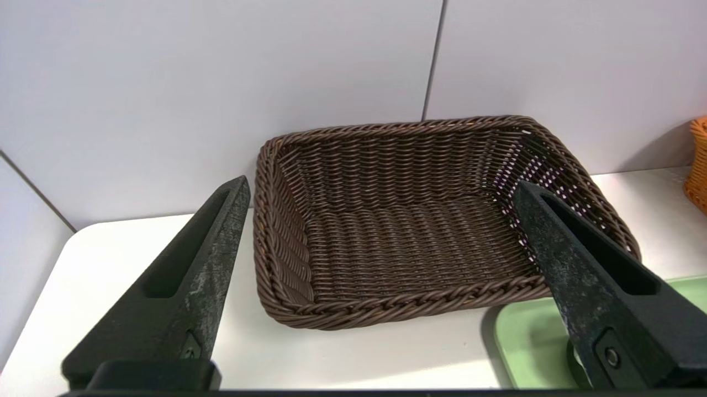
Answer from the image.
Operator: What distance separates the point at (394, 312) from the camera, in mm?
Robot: about 237 mm
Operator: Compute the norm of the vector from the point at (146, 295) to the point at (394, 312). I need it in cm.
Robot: about 18.7 cm
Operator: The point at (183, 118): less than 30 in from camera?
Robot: yes
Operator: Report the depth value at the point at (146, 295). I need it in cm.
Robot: about 7.3 cm
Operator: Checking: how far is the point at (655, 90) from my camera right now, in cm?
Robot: about 38.6 cm
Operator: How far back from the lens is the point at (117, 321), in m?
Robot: about 0.067 m
